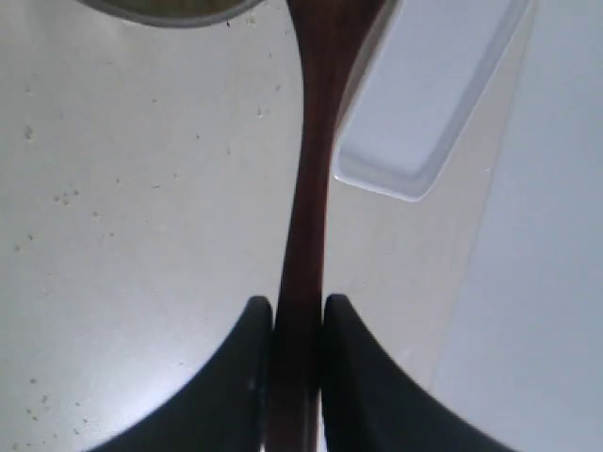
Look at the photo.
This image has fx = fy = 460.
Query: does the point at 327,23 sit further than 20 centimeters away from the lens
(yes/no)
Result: No.
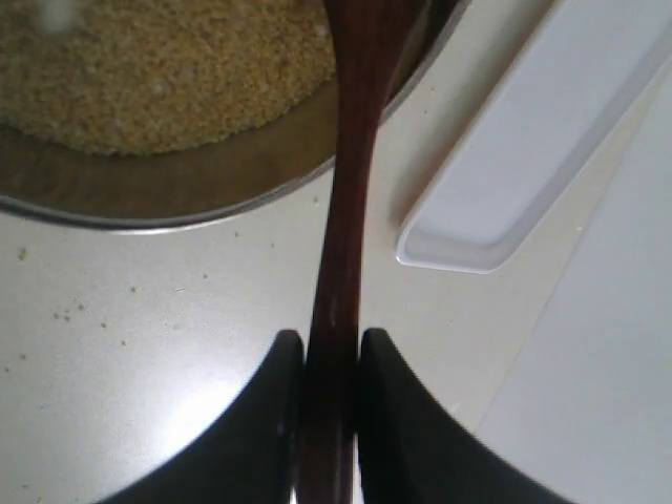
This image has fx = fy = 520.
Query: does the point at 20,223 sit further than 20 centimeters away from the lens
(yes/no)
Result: No.
